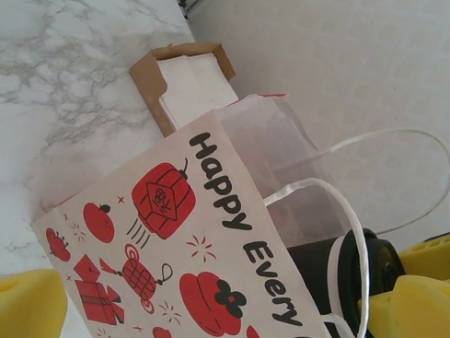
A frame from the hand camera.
Question: The paper bag located at (182,279), relative to the gripper: left side or right side?
Answer: I'd say left.

Question: By how much should the gripper move forward to bring its tips level with the paper bag located at (182,279)?
Answer: It's 12.8 centimetres.

